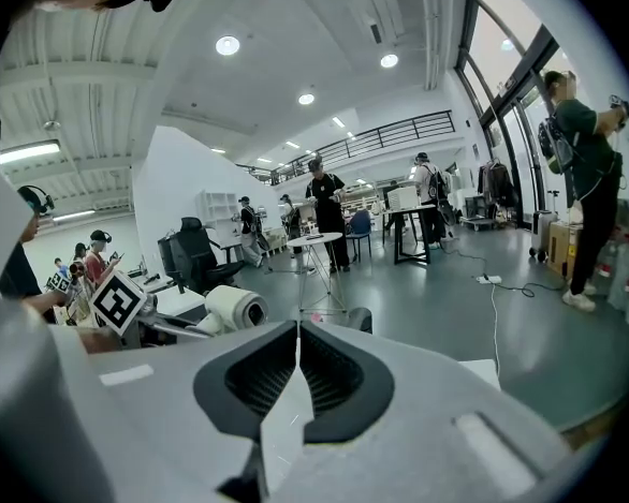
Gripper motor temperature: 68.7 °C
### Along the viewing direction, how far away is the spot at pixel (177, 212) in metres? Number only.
2.45

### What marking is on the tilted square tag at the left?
It has a black and white blocky marker pattern.

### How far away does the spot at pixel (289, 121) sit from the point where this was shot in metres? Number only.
5.44

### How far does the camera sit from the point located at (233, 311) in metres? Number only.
0.22

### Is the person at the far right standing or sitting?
The person at the far right is standing.

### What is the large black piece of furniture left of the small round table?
An office chair

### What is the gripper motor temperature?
68.7 °C

